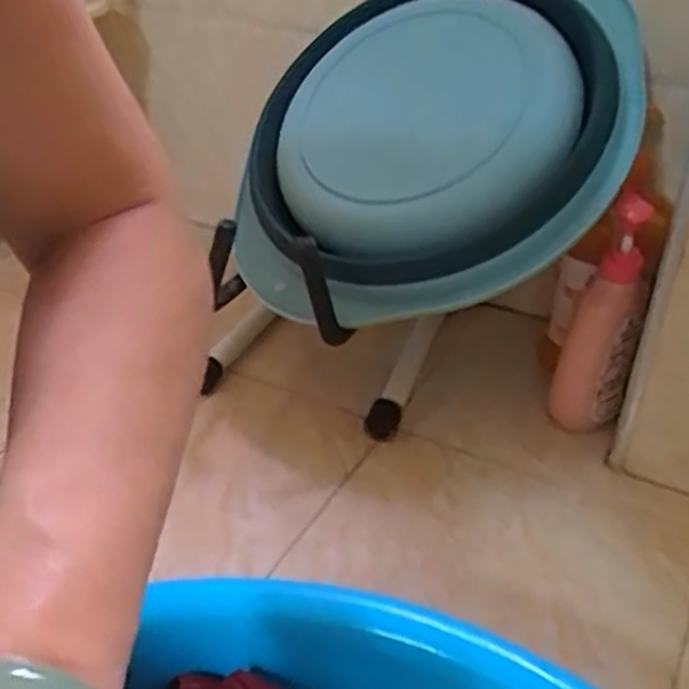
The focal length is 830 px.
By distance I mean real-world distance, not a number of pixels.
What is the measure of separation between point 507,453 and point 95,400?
0.579m

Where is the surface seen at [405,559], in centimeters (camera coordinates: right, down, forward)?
(5.0, 17.6, 68.1)

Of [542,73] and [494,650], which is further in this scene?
[542,73]

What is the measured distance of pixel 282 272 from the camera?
0.760m

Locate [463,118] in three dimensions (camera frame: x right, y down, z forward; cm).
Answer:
(10.9, -20.6, 76.9)

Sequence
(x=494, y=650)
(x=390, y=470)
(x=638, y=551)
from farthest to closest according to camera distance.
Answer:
(x=390, y=470)
(x=638, y=551)
(x=494, y=650)

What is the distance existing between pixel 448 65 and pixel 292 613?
0.543 meters

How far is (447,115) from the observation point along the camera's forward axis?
777 mm

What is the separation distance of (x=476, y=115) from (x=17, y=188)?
0.547 meters

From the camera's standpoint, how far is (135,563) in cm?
25.4

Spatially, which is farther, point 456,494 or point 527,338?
point 527,338

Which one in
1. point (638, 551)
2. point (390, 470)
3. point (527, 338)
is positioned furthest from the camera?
point (527, 338)

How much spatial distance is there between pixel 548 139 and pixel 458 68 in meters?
0.117

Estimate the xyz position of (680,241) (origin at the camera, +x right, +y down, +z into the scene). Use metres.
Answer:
(0.258, -0.079, 0.652)

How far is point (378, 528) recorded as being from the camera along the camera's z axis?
0.709m

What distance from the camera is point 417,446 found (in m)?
0.792

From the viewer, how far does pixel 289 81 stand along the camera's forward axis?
2.718 feet

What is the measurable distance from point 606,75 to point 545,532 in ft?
1.252

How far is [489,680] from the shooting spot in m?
0.396

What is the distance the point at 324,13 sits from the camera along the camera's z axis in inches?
36.87

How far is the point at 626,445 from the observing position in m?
0.761

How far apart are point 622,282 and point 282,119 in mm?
351

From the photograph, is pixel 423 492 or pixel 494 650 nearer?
pixel 494 650
